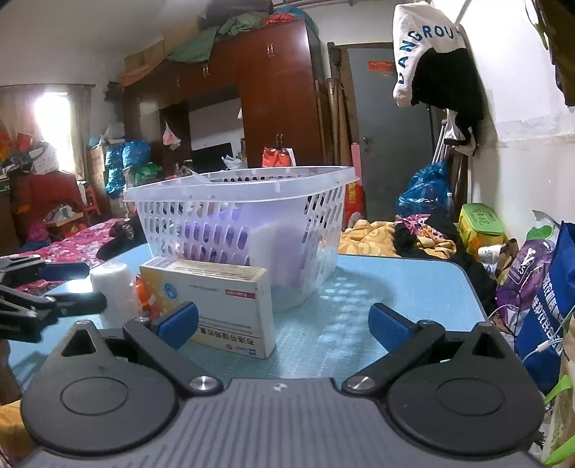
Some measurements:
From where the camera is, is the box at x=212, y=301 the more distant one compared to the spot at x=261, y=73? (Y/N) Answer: N
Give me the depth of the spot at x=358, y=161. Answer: 8.5 feet
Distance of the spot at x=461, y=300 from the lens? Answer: 0.8 feet
